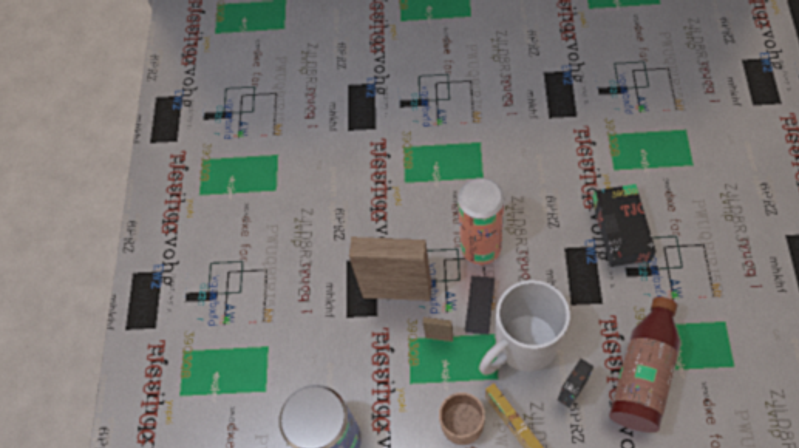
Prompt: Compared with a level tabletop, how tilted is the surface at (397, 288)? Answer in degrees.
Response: 90

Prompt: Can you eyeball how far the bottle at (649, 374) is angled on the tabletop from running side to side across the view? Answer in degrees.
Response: 69

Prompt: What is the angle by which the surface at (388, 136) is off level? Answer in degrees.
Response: 0

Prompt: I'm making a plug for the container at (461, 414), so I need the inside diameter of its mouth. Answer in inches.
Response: 2

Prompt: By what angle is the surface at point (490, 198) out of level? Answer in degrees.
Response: 1

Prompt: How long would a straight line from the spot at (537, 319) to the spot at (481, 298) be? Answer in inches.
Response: 3

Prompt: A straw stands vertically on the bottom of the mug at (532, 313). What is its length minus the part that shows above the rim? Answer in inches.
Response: 4

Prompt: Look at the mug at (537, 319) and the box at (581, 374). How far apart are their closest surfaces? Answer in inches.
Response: 1

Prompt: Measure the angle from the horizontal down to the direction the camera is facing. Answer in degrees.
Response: 61

